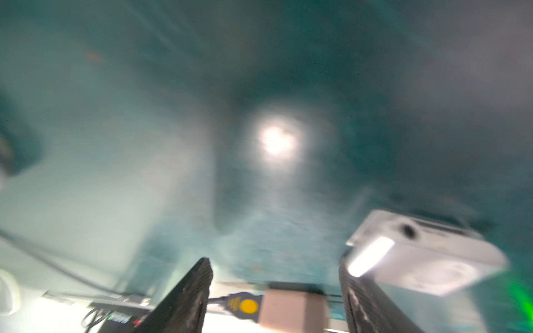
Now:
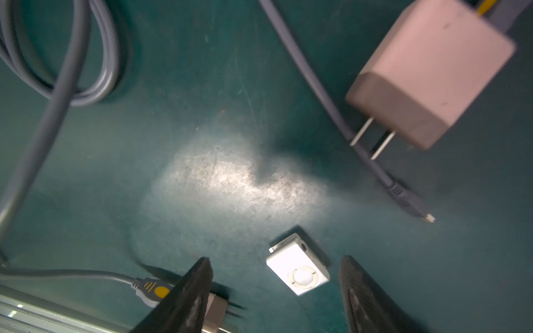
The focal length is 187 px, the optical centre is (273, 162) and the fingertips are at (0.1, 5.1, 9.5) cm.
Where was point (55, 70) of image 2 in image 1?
out of view
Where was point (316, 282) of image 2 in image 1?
[470, 275]
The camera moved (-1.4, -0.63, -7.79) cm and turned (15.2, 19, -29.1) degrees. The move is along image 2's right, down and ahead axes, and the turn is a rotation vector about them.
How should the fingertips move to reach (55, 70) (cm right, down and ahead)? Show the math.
In image 1: out of view, so can't triangulate
Depth by eye: about 12.8 cm
Right of the camera: about -15.0 cm
Down from the camera: about -5.9 cm
Offset = (right, down, depth) - fingertips = (-15.0, -5.9, 12.8) - (0.1, 5.1, 9.5) = (-15.1, -11.0, 3.3) cm
Is that point where the fingertips would close? no
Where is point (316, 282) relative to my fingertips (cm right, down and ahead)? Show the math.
In image 1: (470, 275)
Lens distortion: small
Corrected for the turn = (470, 275) rotated by (-15.2, -19, 29.1) degrees = (318, 396)
Shift in y = 396 - 282 = 114 px
Pixels from centre = 396 - 162 = 234 px
Depth = (focal length * move down - pixels from centre * move ahead) / shift = (187 * (-0.63) - 234 * (-7.79)) / 114 = (-117.81 - (-1822.86)) / 114 = 1705.05 / 114 = 15.0 cm
Right of the camera: about 3.5 cm
Down from the camera: about 9.0 cm
Offset = (right, down, depth) - fingertips = (3.5, 9.0, 15.0) - (0.1, 5.1, 9.5) = (3.4, 3.9, 5.5) cm
Is that point where the fingertips would close? no
